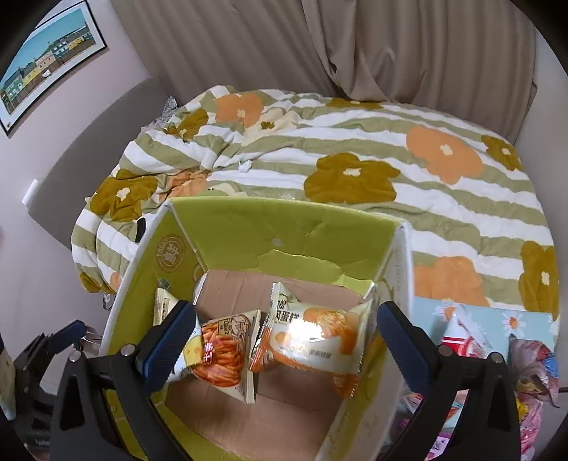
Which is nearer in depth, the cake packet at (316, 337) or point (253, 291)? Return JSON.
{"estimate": "cake packet at (316, 337)"}
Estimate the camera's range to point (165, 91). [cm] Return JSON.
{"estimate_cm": 98.0}
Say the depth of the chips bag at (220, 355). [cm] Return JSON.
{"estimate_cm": 19.4}
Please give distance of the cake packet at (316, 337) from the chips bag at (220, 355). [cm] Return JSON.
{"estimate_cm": 9.9}
